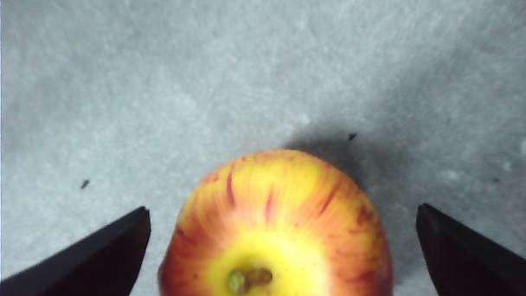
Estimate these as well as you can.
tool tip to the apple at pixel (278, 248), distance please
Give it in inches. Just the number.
0.9

